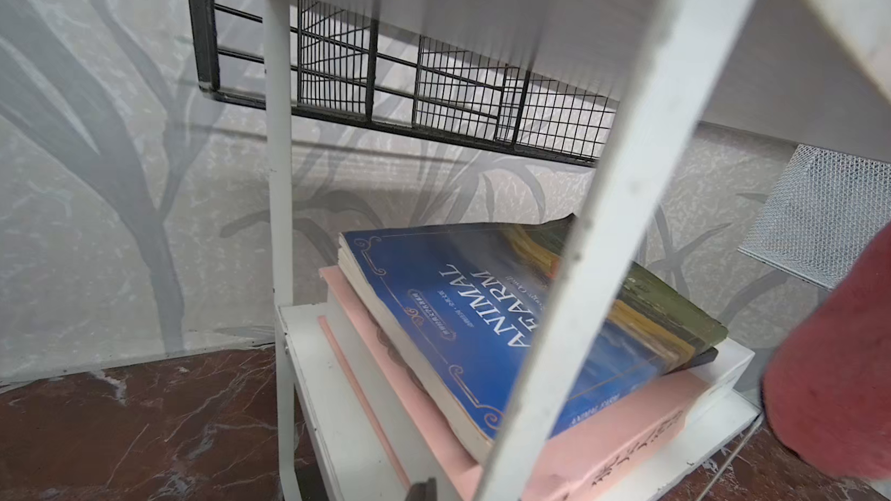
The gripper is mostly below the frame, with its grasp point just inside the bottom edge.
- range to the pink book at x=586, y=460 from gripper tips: 2.9 inches
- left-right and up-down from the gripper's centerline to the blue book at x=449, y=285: Left by 0.2 inches / up by 0.2 inches
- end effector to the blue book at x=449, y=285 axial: 4.4 inches
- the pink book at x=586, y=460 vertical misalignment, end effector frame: Down by 1.4 inches
